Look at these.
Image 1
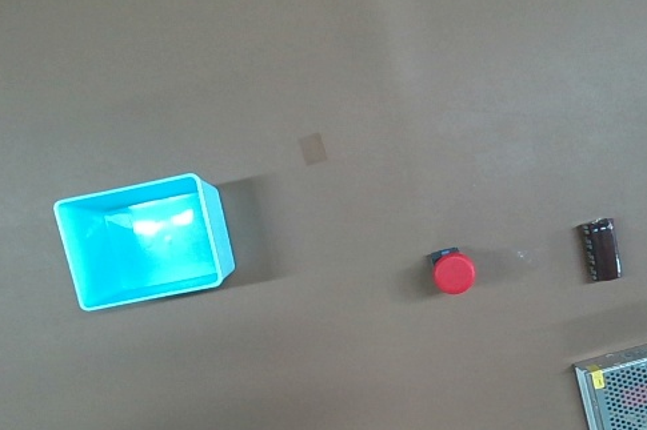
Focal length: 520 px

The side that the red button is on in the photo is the right.
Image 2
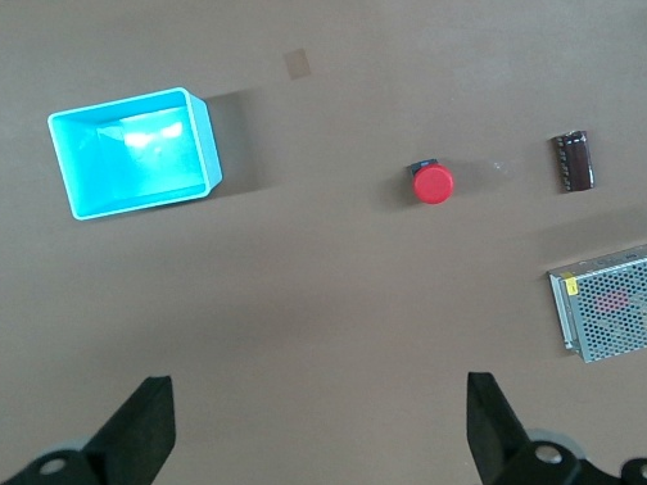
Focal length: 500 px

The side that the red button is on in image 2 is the right.
